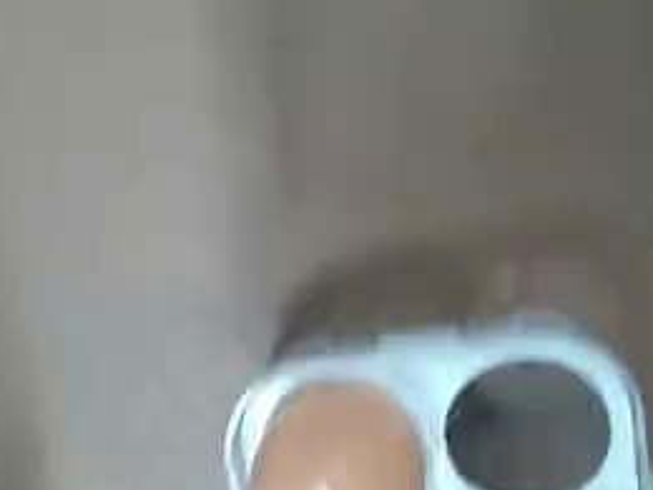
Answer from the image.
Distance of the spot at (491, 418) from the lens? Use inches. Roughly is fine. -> roughly 10 in
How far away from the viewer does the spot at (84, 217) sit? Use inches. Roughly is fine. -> roughly 11 in
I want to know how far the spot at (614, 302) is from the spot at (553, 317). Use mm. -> roughly 17 mm
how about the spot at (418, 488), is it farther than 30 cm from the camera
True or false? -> false
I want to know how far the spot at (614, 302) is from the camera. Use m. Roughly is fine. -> roughly 0.26 m
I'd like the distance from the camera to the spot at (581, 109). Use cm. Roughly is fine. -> roughly 26 cm
